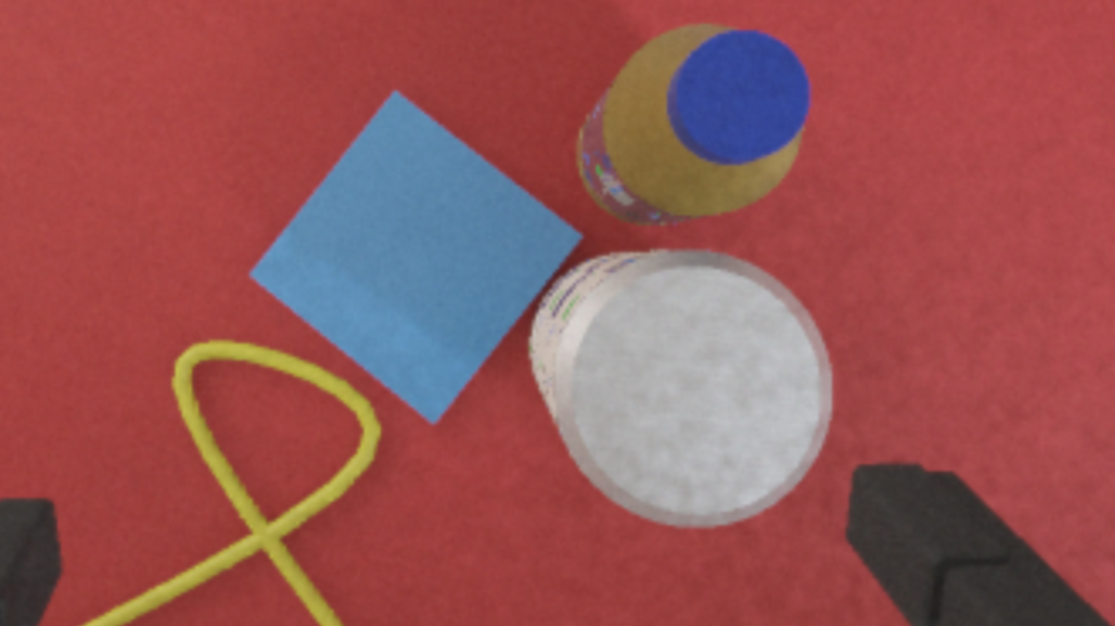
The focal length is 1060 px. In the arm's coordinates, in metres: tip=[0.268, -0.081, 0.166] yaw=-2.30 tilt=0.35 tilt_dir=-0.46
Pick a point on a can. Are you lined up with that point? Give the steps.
Can: pixel (682, 381)
Going straight down, the gripper lands at: (472, 362)
Offset right in the picture ≈ 0.051 m
Offset up in the picture ≈ 0.006 m
Picture right, in the arm's axes = (cos(yaw), sin(yaw)) = (cos(-2.30), sin(-2.30)) = (-0.666, -0.746)
Picture up, in the arm's axes = (-sin(yaw), cos(yaw)) = (0.746, -0.666)
Move = offset right × picture right + offset up × picture up = 0.051 × (-0.666, -0.746) + 0.006 × (0.746, -0.666) = (-0.029, -0.042) m
New position = tip + move = (0.268, -0.081) + (-0.029, -0.042) = (0.239, -0.123) m
Distance to move = √((-0.029)² + (-0.042)²) = 0.051 m
Lined up (within 0.02 m)? 0.051 ≥ 0.02, so no
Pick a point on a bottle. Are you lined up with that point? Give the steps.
Bottle: pixel (712, 116)
Going straight down, the gripper lands at: (472, 362)
Offset right in the picture ≈ 0.058 m
Offset up in the picture ≈ 0.067 m
Picture right, in the arm's axes = (cos(yaw), sin(yaw)) = (cos(-2.30), sin(-2.30)) = (-0.666, -0.746)
Picture up, in the arm's axes = (-sin(yaw), cos(yaw)) = (0.746, -0.666)
Move = offset right × picture right + offset up × picture up = 0.058 × (-0.666, -0.746) + 0.067 × (0.746, -0.666) = (0.011, -0.088) m
New position = tip + move = (0.268, -0.081) + (0.011, -0.088) = (0.279, -0.169) m
Distance to move = √(0.011² + (-0.088)²) = 0.089 m
Lined up (within 0.02 m)? 0.089 ≥ 0.02, so no
